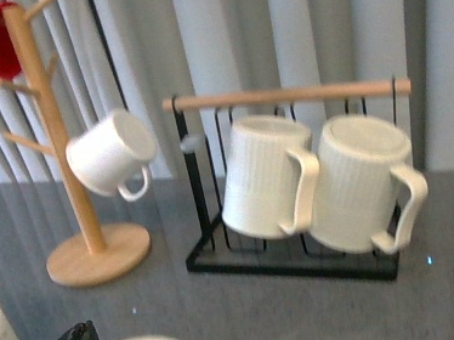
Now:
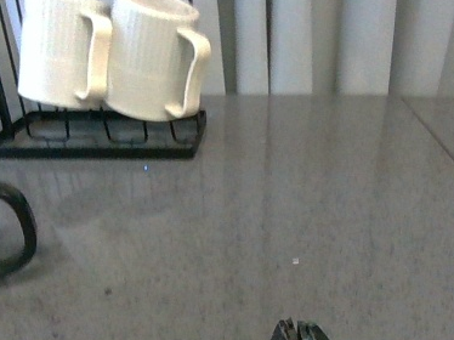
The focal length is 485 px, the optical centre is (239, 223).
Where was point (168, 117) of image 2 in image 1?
[373, 247]
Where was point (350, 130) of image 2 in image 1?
out of view
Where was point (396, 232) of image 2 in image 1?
out of view
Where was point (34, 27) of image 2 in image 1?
[240, 166]
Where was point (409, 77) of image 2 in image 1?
out of view
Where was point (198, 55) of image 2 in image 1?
[415, 199]
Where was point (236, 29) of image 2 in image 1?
[426, 106]
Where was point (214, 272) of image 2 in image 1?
out of view
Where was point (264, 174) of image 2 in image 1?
out of view
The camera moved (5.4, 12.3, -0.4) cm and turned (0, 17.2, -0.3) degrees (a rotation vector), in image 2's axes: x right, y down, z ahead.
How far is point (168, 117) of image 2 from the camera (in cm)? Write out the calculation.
Match in image 1: (373, 247)
Lens distortion: small
With the camera's turn undone = (373, 247) rotated by (0, -17.2, 0.3) degrees = (224, 246)
Disparity in y = 246 − 117 = 129 px
Pixels from centre = 246 − 223 = 23 px
Depth = (focal length × move down − pixels from centre × move ahead) / disparity = (485 × 12.3 − 23 × (-0.4)) / 129 = (5965.5 − (-9.2)) / 129 = 5974.7 / 129 = 46.3 cm
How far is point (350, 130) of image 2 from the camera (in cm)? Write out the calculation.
Match in image 1: out of view, so can't triangulate
Estimated depth ≈ 57.1 cm
